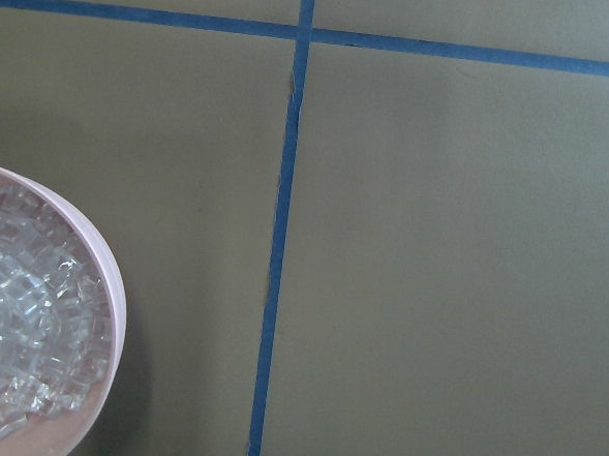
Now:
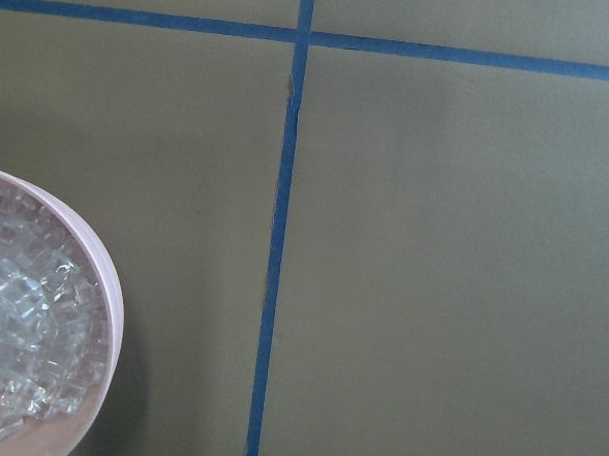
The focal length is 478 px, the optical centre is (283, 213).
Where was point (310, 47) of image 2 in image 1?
[311, 43]
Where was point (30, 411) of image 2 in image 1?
[33, 407]
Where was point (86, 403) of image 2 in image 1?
[89, 400]
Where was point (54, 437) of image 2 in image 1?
[57, 434]
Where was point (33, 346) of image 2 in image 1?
[36, 343]
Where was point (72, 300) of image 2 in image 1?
[75, 297]
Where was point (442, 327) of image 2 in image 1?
[443, 323]
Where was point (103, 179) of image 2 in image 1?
[105, 176]
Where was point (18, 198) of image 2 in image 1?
[20, 195]
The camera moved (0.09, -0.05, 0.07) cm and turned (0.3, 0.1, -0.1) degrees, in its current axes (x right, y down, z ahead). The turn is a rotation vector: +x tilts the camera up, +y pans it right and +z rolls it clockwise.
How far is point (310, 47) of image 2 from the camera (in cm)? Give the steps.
In image 1: (311, 43)
Lens distortion: small
Without the rotation = (311, 43) rotated by (-0.3, -0.1, 0.1) degrees = (310, 46)
Disparity in y = 46 − 47 = -1 px, too small to triangulate
Estimated depth ≈ 35.4 cm
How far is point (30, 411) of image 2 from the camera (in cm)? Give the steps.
In image 1: (33, 407)
Lens distortion: small
Without the rotation = (33, 407) rotated by (-0.3, -0.1, 0.1) degrees = (31, 410)
Disparity in x = 31 − 30 = 1 px, too small to triangulate
Estimated depth ≈ 31.2 cm
